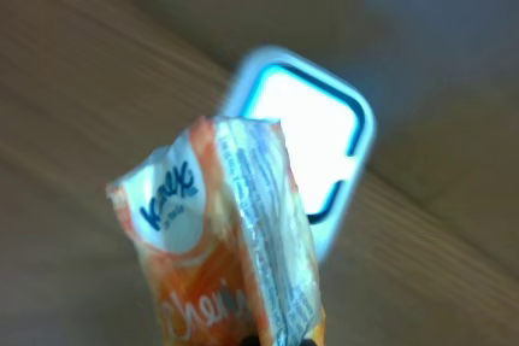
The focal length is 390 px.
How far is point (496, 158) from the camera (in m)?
0.298
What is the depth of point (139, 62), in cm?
31.3
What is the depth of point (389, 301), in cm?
30.5
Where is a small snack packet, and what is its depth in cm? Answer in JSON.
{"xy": [208, 209], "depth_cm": 8.9}
